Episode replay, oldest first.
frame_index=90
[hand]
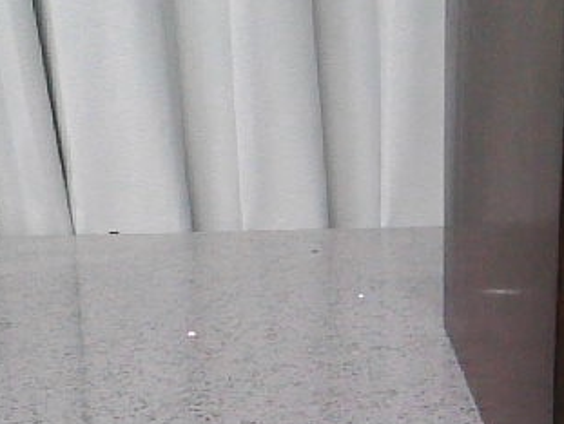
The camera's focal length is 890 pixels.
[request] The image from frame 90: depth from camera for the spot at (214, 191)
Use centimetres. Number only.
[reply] 78.3
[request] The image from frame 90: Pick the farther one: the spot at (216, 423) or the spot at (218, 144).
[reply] spot at (218, 144)
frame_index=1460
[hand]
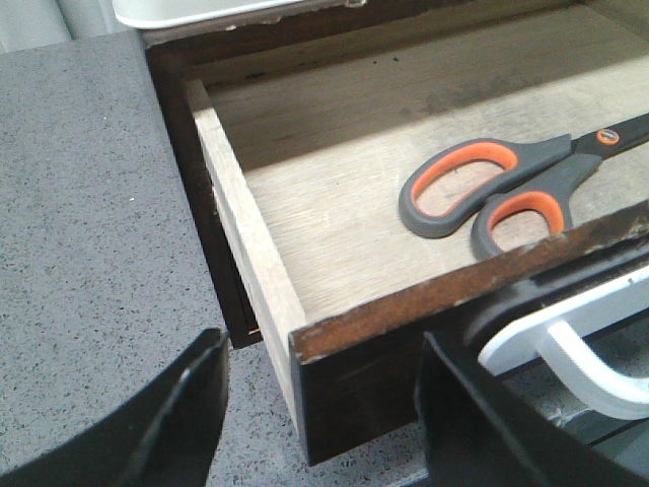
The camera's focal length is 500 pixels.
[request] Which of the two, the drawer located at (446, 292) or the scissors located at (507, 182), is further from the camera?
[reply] scissors
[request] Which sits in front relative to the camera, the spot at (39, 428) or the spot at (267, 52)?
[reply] spot at (267, 52)
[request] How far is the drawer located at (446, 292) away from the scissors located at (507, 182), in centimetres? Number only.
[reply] 14.9
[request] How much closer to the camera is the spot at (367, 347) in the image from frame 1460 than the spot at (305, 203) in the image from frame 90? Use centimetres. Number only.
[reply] 66.2
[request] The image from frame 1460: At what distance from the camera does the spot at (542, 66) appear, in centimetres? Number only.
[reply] 32.6
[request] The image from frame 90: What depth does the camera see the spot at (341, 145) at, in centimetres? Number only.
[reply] 77.2
